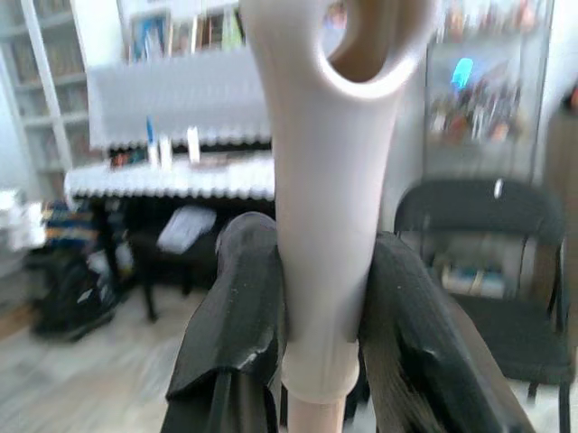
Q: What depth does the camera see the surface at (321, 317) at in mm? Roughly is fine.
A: 81 millimetres
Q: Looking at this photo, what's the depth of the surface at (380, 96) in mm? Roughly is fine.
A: 60 millimetres
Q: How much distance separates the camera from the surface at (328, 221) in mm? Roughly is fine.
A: 68 millimetres
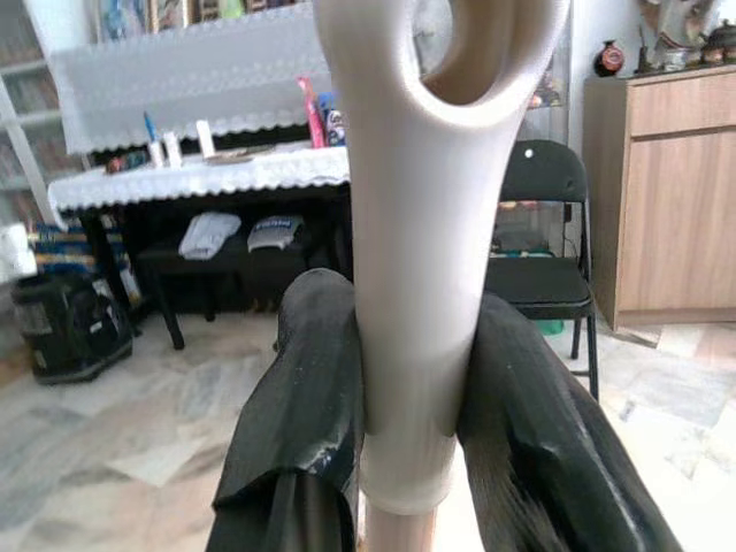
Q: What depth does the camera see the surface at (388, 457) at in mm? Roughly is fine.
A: 90 millimetres
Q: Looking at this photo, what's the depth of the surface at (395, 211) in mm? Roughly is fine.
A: 63 millimetres
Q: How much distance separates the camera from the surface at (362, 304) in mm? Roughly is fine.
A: 75 millimetres
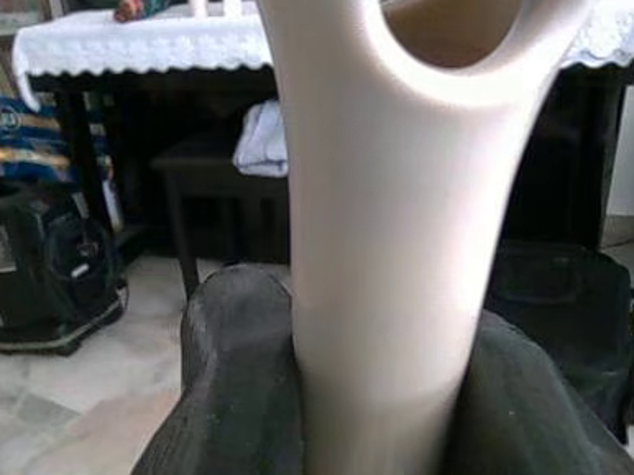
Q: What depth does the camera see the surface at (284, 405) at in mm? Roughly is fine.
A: 71 millimetres
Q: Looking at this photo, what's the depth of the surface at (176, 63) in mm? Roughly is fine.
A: 1424 millimetres
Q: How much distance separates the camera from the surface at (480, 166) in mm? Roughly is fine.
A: 62 millimetres
